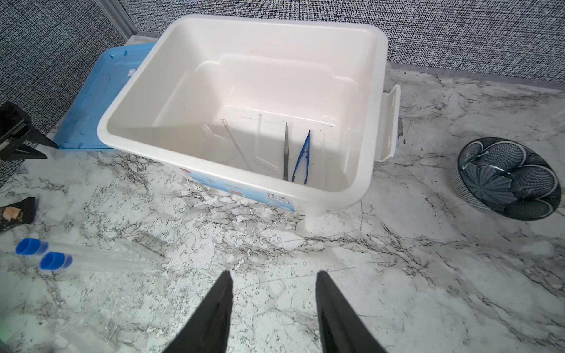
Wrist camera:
1. I'd like to know the distance between the surface at [460, 163] and the surface at [352, 155]. (Unit: inches)
Around 8.1 inches.
2. Quick one: depth of the silver tweezers (inches)?
Around 15.4 inches.
3. Find any bin. Give the pixel, then the depth in inches.
[379, 91], 8.3 inches
4. How much further away from here is the surface at [146, 162] than the open white storage box at [275, 40] (inches)?
Around 5.0 inches.
